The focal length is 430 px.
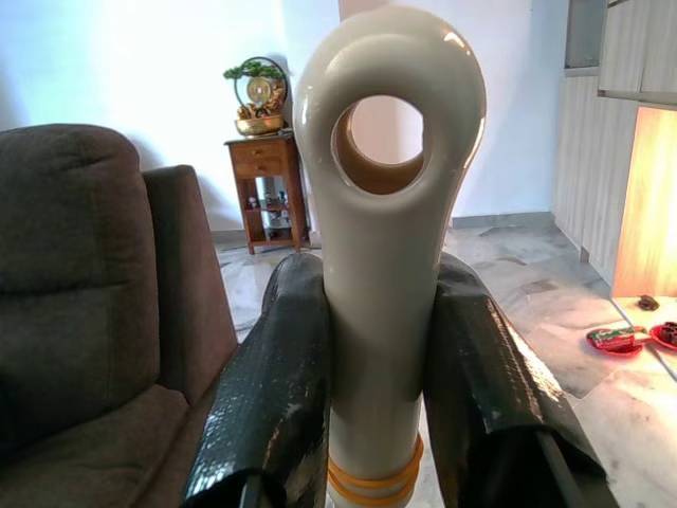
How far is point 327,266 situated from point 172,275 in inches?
28.65

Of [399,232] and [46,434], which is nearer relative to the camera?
[399,232]

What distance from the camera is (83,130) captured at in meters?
0.631

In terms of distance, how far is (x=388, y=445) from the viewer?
0.300 feet

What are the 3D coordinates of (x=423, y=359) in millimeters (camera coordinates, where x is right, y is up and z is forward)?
(16, -20, 82)

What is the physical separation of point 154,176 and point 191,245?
13.2 cm

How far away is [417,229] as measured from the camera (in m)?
0.065

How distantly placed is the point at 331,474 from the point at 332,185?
0.211 feet

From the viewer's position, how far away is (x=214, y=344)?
80.4 cm

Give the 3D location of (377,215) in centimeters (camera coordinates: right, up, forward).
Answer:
(0.5, 0.6, 6.4)

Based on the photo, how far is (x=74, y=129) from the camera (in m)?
0.627

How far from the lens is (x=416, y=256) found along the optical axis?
6.8cm

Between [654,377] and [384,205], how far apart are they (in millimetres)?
1651

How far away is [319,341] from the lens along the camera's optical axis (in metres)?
0.064

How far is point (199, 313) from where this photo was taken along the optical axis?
77.1 centimetres

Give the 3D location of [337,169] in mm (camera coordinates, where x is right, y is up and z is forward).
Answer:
(0, 13, 66)

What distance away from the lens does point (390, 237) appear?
65mm

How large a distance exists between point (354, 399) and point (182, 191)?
74.5 cm

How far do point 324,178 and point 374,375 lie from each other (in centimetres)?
3.7

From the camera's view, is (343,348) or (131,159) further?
(131,159)
